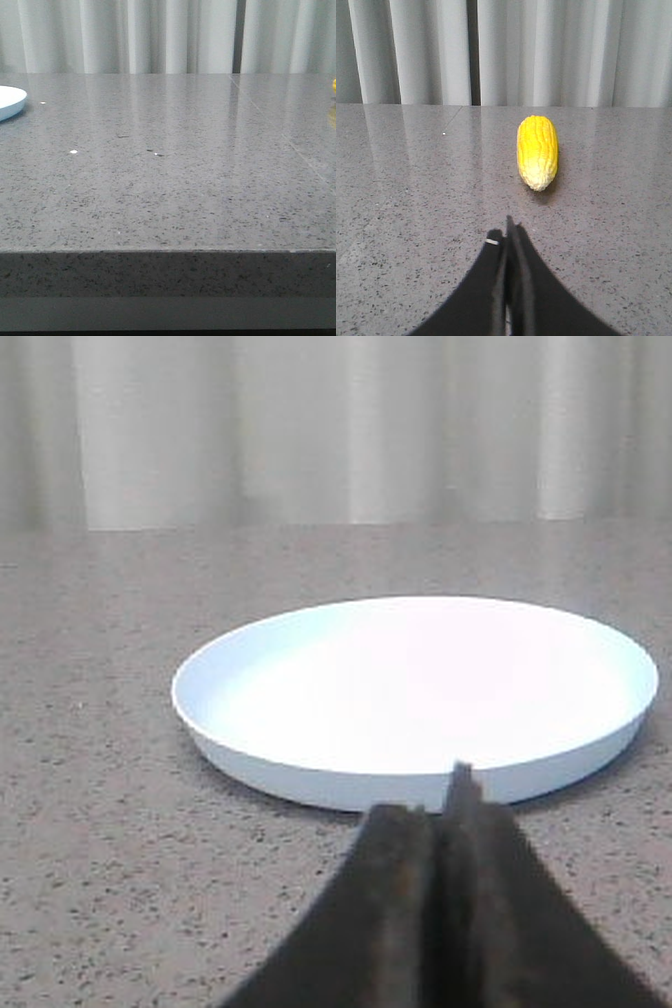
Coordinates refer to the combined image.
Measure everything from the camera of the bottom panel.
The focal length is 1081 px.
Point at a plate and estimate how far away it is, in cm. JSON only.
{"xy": [414, 697], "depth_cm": 44.4}
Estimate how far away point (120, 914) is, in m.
0.299
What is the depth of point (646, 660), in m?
0.422
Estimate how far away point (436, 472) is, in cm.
75.0
